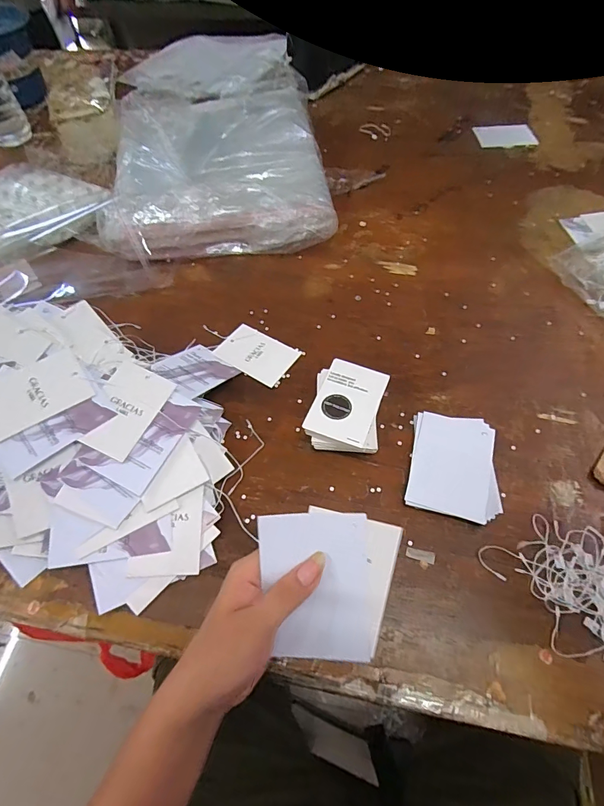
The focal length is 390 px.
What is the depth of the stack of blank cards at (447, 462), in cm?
38.2
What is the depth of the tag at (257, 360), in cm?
47.2
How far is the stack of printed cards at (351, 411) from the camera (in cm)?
40.8
